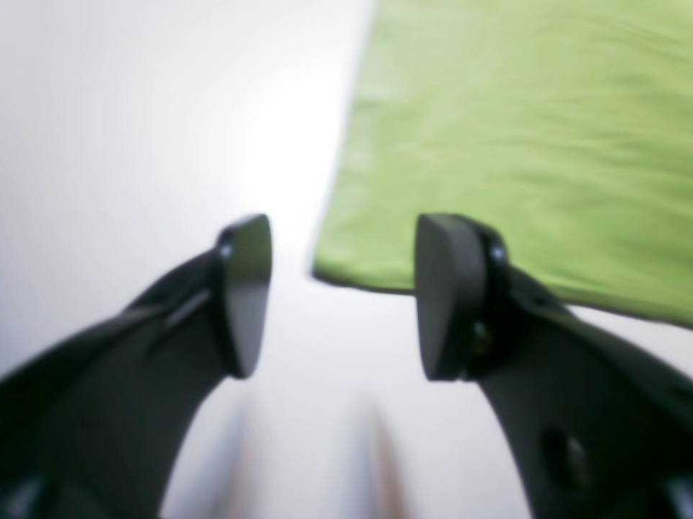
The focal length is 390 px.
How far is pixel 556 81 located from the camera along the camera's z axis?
23.2 centimetres

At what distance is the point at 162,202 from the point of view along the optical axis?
203 millimetres

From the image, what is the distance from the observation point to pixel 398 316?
0.186 m

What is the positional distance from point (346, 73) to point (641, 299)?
7.80 inches

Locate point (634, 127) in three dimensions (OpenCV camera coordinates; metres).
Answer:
(0.165, -0.075, 0.222)

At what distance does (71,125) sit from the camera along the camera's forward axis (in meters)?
0.215

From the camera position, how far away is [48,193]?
202mm

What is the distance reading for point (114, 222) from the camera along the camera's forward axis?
0.652ft

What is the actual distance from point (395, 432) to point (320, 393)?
3.7cm

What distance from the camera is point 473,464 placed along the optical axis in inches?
6.51

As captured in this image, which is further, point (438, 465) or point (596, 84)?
point (596, 84)

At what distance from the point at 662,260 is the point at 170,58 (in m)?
0.292

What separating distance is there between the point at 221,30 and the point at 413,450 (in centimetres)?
25.4

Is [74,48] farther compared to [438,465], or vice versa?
[74,48]

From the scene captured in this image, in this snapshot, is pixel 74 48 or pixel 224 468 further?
pixel 74 48

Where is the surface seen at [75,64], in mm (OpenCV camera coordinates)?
(-157, -114, 228)

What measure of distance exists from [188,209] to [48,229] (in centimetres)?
7.0

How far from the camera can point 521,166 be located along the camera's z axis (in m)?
0.214

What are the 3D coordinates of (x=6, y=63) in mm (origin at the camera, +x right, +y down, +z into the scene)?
(-198, -115, 227)

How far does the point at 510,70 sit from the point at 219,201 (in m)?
0.186

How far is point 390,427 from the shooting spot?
17.0 cm
